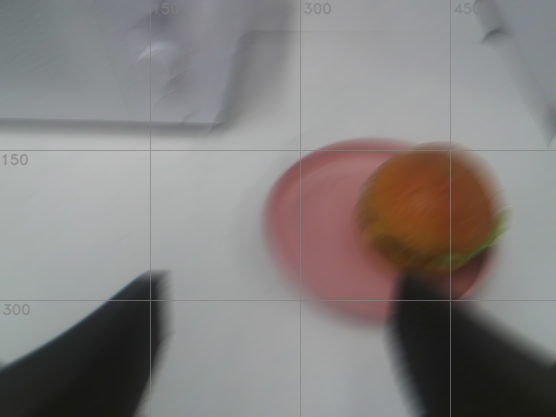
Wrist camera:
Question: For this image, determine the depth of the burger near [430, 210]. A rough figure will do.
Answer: 13 inches.

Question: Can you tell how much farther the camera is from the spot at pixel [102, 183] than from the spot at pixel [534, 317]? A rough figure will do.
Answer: 5 inches.

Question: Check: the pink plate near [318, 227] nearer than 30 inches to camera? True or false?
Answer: True.

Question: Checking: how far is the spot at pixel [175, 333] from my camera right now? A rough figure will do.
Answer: 15 inches.

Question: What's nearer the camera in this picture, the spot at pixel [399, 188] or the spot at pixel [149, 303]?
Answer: The spot at pixel [149, 303].

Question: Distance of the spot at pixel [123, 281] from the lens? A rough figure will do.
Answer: 16 inches.

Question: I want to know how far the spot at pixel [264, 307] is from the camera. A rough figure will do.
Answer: 15 inches.

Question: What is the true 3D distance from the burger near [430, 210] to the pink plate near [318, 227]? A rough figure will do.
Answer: 5 inches.

